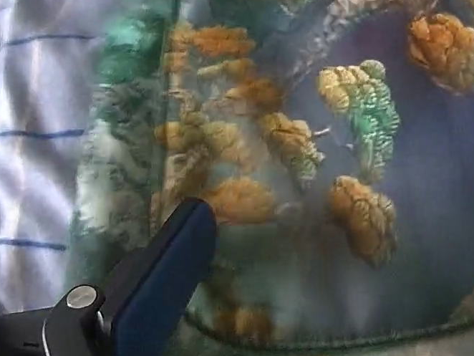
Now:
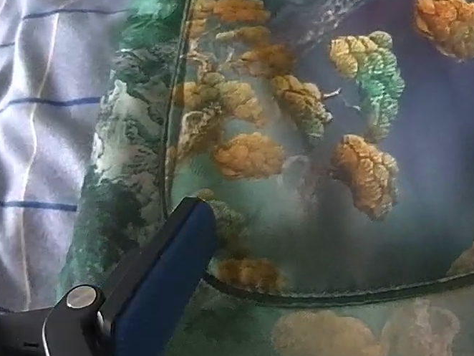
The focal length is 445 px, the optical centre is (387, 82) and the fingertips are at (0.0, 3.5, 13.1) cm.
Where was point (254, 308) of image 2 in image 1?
out of view
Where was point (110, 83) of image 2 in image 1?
[91, 121]
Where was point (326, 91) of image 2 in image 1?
[316, 128]
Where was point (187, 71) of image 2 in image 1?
[170, 110]
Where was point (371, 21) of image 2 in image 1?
[362, 48]
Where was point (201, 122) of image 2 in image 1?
[187, 166]
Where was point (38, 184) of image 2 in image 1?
[29, 222]
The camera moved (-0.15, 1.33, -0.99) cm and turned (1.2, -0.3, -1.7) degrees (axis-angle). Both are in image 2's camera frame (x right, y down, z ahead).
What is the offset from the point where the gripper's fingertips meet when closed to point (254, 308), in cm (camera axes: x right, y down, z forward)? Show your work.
Match in image 1: out of view, so can't triangulate
Depth ≈ 11.0 cm
Right of the camera ≈ -3.8 cm
Down from the camera ≈ 6.4 cm
From the fingertips = (right, down, depth) - fingertips = (-3.8, 6.4, 11.0) - (0.0, 3.5, 13.1) = (-3.8, 2.9, -2.1) cm
Between the fingers? no
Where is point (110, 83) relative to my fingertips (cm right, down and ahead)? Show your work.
Match in image 1: (91, 121)
Lens distortion: too large to triangulate
Depth ≈ 14.5 cm
Right of the camera ≈ -10.5 cm
Down from the camera ≈ 0.0 cm
From the fingertips = (right, down, depth) - fingertips = (-10.5, 0.0, 14.5) - (0.0, 3.5, 13.1) = (-10.5, -3.5, 1.4) cm
Between the fingers? no
